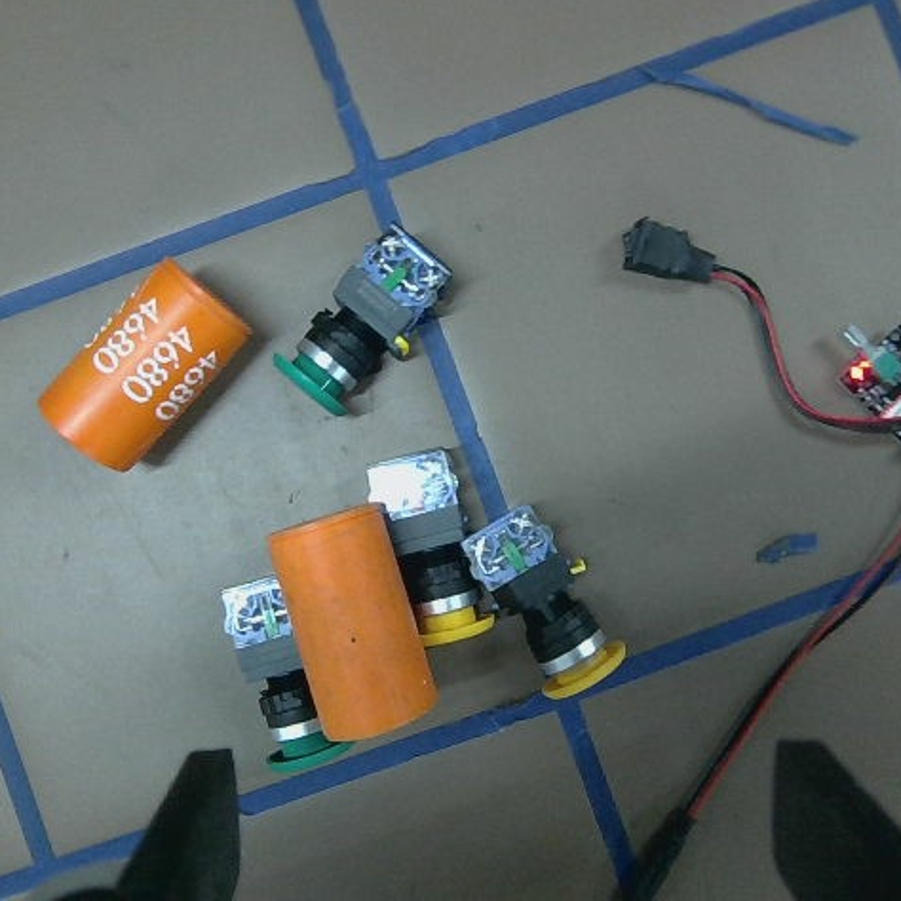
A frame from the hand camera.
Operator: How long is it, the printed orange cylinder @ (x=164, y=345), in centimeters? Digits only.
Robot: 7.9
Operator: In this image, is the printed orange cylinder @ (x=164, y=345) narrower than 10 centimeters?
Robot: yes
Operator: Give the depth of the printed orange cylinder @ (x=164, y=345) relative to the camera. (Unit: centimeters) Digits only.
Robot: 34.3
